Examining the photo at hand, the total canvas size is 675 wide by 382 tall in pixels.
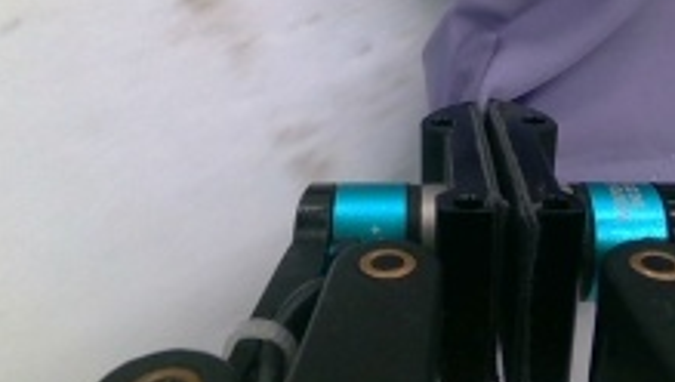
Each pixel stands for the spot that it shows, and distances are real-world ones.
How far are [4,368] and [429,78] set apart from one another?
90 mm

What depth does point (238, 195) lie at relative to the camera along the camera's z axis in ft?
0.426

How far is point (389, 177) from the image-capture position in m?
0.130

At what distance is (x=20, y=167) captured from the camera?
0.440ft

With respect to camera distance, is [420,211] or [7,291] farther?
[7,291]

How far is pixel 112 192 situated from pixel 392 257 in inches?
2.90

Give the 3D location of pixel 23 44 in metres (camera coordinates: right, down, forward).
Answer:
(-0.066, -0.031, 0.148)

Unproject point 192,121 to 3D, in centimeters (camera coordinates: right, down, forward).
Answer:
(-2.8, -1.4, 13.8)

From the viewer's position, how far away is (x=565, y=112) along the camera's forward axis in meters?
0.124

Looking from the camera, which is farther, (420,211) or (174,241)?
(174,241)

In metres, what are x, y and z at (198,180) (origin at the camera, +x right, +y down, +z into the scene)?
(-0.026, -0.002, 0.132)

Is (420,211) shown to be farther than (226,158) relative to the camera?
No

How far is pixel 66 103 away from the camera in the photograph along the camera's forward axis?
141 millimetres

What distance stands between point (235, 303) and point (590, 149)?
0.070 metres

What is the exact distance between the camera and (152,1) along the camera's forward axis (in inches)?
6.04

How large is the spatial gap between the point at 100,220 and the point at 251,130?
3.2cm

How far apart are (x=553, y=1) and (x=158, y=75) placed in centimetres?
8.2

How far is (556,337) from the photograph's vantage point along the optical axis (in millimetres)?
80

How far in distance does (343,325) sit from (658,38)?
10.9 cm

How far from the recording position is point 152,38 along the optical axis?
5.84 inches

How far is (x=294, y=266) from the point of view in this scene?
83 millimetres
